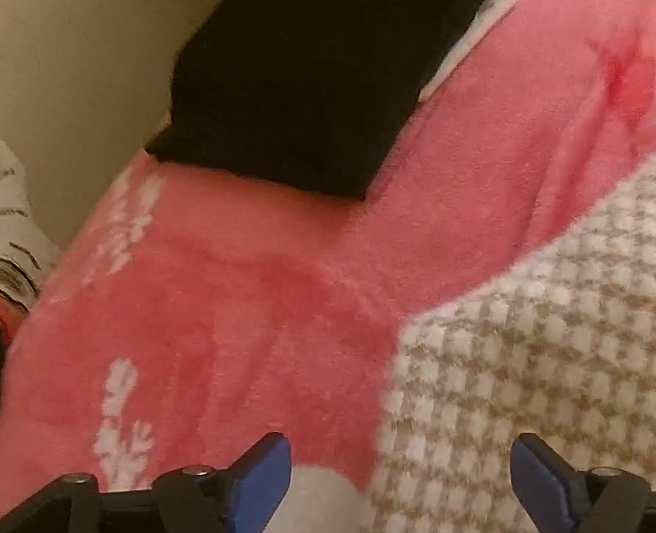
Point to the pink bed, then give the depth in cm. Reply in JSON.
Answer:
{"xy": [256, 319], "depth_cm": 29.7}

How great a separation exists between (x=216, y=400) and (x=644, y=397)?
207mm

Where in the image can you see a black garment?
(329, 51)

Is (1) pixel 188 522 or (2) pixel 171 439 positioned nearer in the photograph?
(1) pixel 188 522

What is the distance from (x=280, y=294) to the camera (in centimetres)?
30.0

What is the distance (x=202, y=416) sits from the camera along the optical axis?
0.278 metres

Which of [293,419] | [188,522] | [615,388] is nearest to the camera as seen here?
[188,522]

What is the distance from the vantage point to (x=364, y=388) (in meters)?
0.251

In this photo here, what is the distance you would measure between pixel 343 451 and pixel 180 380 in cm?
11.0

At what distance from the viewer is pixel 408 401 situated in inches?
7.77

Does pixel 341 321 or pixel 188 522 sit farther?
pixel 341 321

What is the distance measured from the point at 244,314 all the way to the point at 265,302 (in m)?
0.014

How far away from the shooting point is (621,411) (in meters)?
0.166

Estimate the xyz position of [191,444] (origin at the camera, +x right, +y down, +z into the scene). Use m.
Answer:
(-0.073, 0.090, 0.272)

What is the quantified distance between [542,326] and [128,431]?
0.764 feet

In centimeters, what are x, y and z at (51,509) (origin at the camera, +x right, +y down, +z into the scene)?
(-4.8, 3.8, 7.7)

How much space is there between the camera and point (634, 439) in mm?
161

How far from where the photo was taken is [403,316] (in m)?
0.263

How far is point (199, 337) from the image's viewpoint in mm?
307
